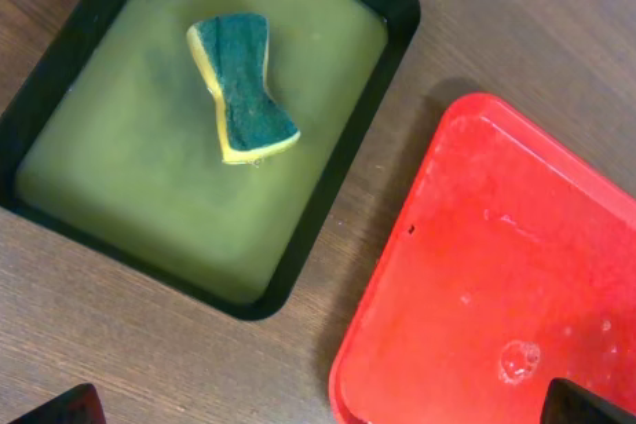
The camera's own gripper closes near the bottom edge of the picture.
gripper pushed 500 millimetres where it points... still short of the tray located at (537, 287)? No
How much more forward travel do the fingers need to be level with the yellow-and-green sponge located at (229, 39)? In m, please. Around 0.251 metres forward.
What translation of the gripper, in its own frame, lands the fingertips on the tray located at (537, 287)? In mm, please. The fingertips will meet the tray located at (537, 287) after a gripper-frame move of 192 millimetres to the right, 137 millimetres down and 278 millimetres forward.
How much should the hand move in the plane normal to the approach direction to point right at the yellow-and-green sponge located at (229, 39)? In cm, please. Go 6.3 centimetres to the left and 6.7 centimetres up.
